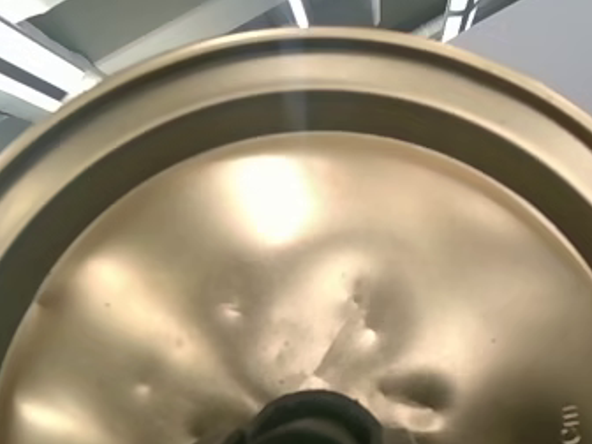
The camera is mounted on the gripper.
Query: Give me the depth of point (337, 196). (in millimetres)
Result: 146 millimetres.
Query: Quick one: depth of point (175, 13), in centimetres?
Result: 149.0 centimetres.
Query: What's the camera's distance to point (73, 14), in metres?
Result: 1.393 metres.
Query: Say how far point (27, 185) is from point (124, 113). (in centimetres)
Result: 2.5 centimetres.
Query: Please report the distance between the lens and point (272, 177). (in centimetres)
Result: 14.8 centimetres.
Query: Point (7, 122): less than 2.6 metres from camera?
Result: Yes.
